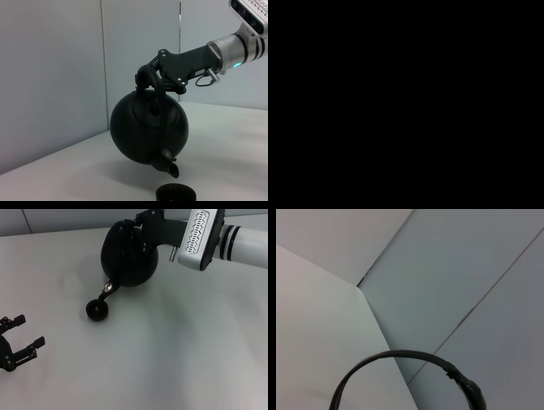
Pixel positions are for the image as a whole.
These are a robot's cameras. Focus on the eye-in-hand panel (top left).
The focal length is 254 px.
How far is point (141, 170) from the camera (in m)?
0.450
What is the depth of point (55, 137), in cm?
55.3
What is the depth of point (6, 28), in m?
0.447
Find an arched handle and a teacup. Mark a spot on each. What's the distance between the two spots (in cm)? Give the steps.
Arched handle: at (157, 89), depth ≈ 35.0 cm
Teacup: at (176, 195), depth ≈ 34.7 cm
Difference across the image ≈ 14.4 cm
Depth difference = 35.0 − 34.7 = 0.3 cm
Distance = √(difference across the image² + depth difference²) = √(14.4² + 0.3²) = 14.4 cm
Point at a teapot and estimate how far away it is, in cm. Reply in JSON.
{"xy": [146, 132], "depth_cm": 35.6}
